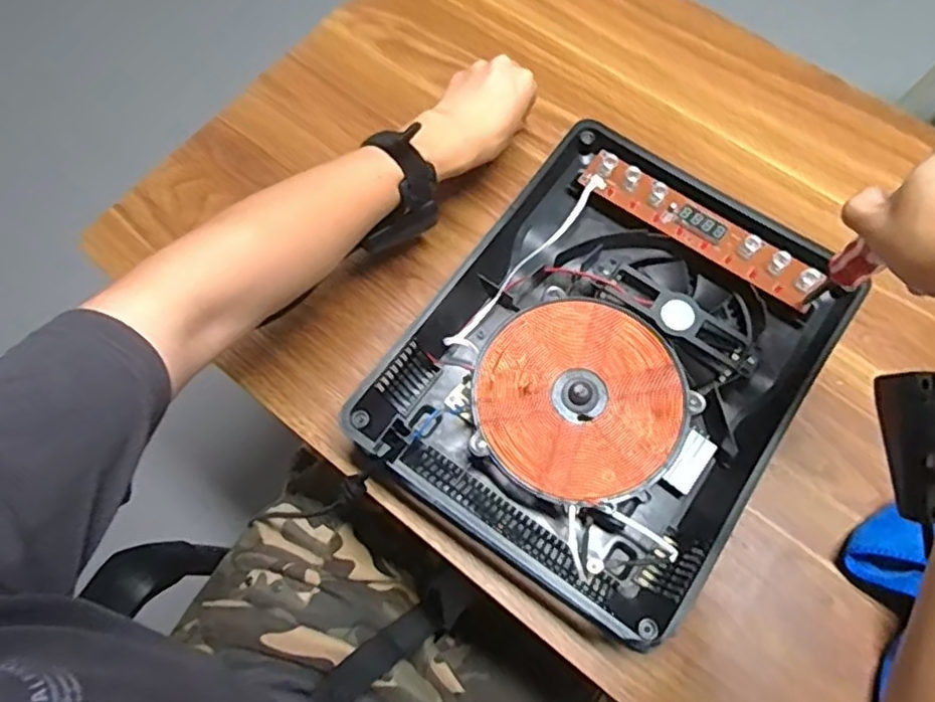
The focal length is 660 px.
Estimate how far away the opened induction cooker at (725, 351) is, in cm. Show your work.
Endpoints: (732, 199), (487, 551)
Actual size ≈ 34.0 cm
Size in pixels = sqrt((732 - 487)^2 + (551 - 199)^2) = 429 px
Distance = focal length * actual size / size in pixels = 660 * 34.0 / 429 = 52.3 cm
